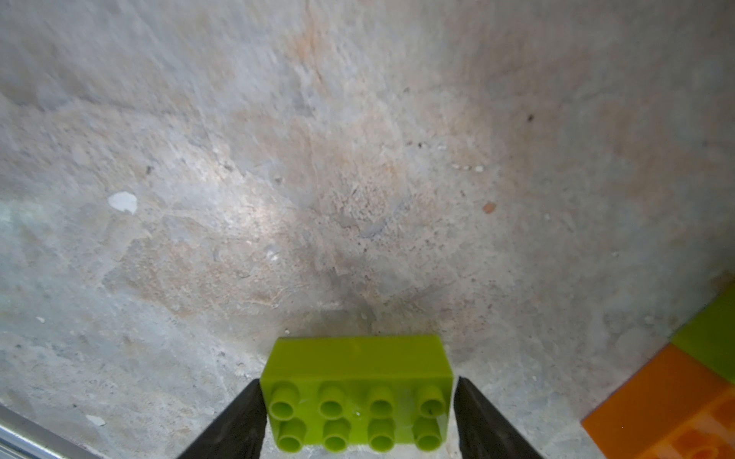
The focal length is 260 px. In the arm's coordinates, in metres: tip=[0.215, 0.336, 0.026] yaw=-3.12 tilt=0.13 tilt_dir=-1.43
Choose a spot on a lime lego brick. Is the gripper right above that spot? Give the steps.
Lime lego brick: pixel (358, 381)
Where the gripper would land: (359, 388)
Gap right in the picture ≈ 0.000 m
Gap up in the picture ≈ 0.013 m
Picture right, in the arm's axes = (cos(yaw), sin(yaw)) = (cos(-3.12), sin(-3.12)) = (-1.000, -0.022)
Picture up, in the arm's axes = (-sin(yaw), cos(yaw)) = (0.022, -1.000)
Move = gap right × picture right + gap up × picture up = 0.000 × (-1.000, -0.022) + 0.013 × (0.022, -1.000) = (0.000, -0.013) m
Target = tip + move = (0.215, 0.336) + (0.000, -0.013) = (0.215, 0.323) m
Length of the move = √(0.000² + (-0.013)²) = 0.013 m
Lined up (within 0.02 m)? 0.013 < 0.02, so yes
